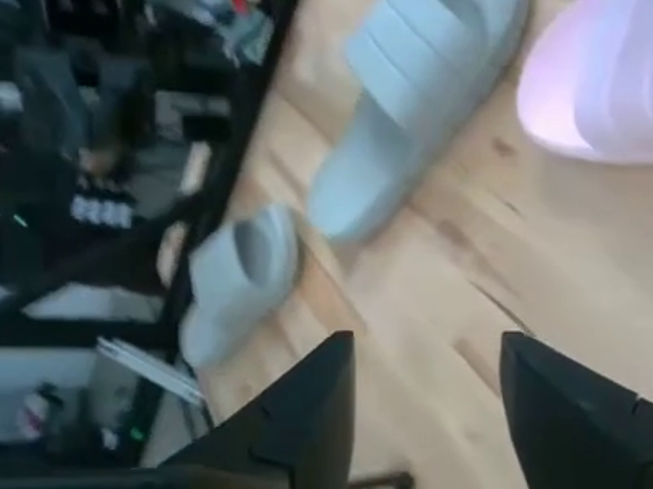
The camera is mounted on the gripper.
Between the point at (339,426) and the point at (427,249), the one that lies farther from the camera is the point at (427,249).
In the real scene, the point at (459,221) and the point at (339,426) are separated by 29.5 cm, point to point.
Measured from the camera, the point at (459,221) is 35.8 cm away.
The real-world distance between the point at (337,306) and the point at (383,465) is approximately 13.9 cm.
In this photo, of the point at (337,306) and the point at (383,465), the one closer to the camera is the point at (383,465).
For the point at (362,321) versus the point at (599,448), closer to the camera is the point at (599,448).
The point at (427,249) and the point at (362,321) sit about 9.2 cm from each other.
